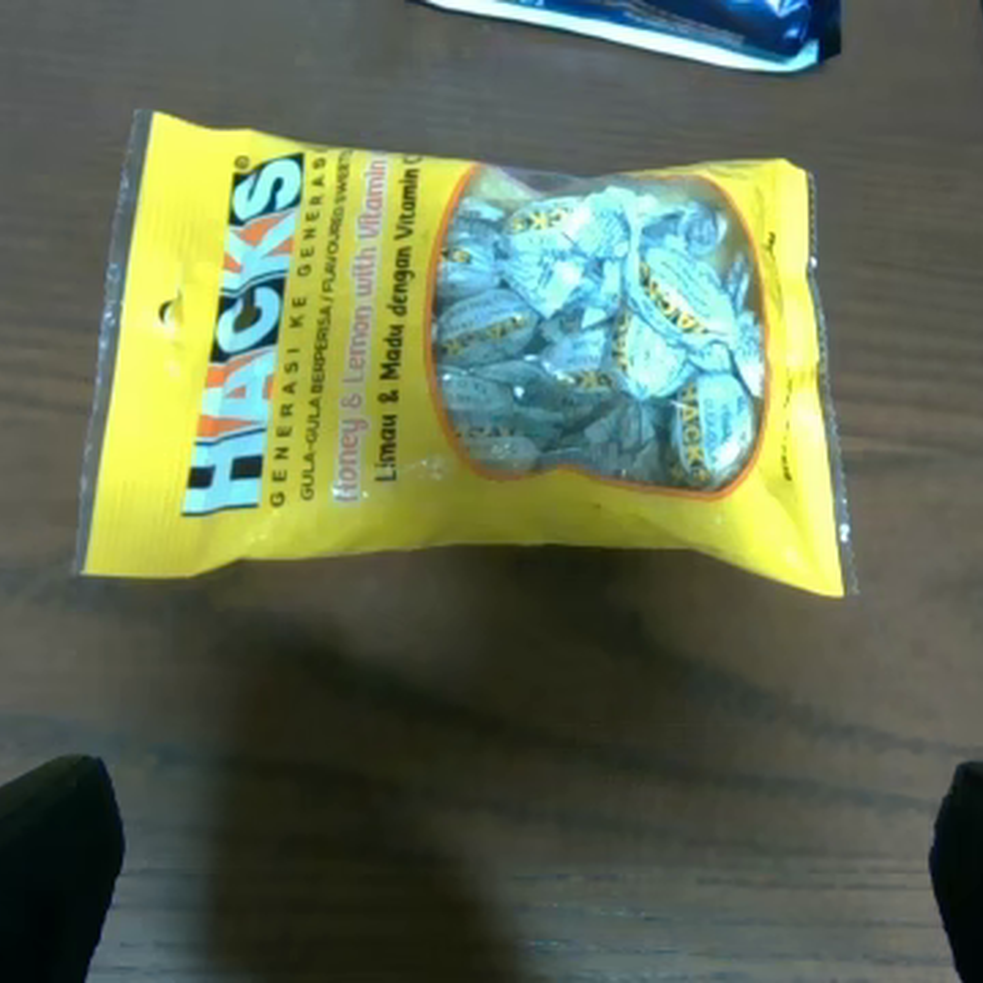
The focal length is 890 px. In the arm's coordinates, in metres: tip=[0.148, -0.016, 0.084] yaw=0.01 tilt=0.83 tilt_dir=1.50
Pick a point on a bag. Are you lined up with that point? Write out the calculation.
Bag: pixel (443, 353)
Where the gripper would land if lowered vertically: (471, 820)
Error right in the image ≈ -0.011 m
Error up in the image ≈ 0.091 m
Image right, in the arm's axes = (cos(yaw), sin(yaw)) = (cos(0.01), sin(0.01)) = (1.000, 0.010)
Image up, in the arm's axes = (-sin(yaw), cos(yaw)) = (-0.010, 1.000)
Move = error right × image right + error up × image up = -0.011 × (1.000, 0.010) + 0.091 × (-0.010, 1.000) = (-0.012, 0.091) m
Goal = tip + move = (0.148, -0.016) + (-0.012, 0.091) = (0.136, 0.075) m
Distance to move = √((-0.012)² + 0.091²) = 0.092 m
Lined up (within 0.02 m)? 0.092 ≥ 0.02, so no
